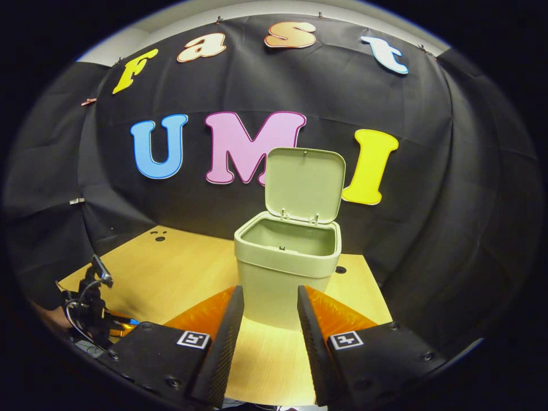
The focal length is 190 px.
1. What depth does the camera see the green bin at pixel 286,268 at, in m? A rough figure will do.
0.30 metres.
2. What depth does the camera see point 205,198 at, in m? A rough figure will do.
0.72 metres.
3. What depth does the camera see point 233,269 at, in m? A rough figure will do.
0.63 metres.
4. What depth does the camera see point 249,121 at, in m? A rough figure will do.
0.54 metres.
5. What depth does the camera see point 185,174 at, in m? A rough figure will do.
0.67 metres.
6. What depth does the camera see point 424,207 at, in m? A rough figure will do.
0.55 metres.
